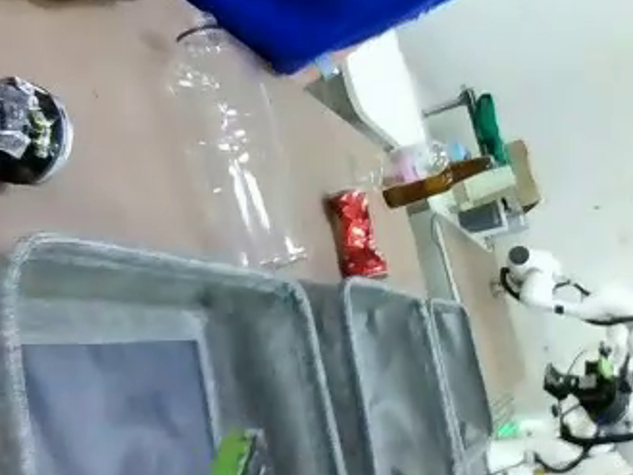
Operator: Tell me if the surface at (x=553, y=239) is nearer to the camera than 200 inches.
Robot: yes
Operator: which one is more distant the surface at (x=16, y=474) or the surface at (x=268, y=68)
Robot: the surface at (x=268, y=68)
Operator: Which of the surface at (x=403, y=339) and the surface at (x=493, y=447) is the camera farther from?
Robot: the surface at (x=493, y=447)
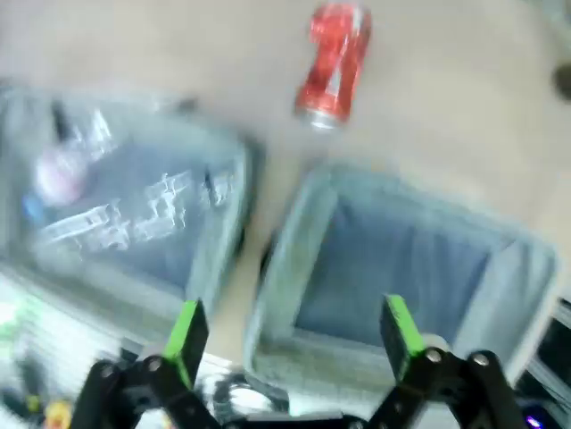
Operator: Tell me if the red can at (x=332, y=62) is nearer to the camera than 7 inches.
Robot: no
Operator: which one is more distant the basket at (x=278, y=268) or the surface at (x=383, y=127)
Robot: the surface at (x=383, y=127)
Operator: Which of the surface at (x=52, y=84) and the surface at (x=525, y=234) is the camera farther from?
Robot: the surface at (x=52, y=84)
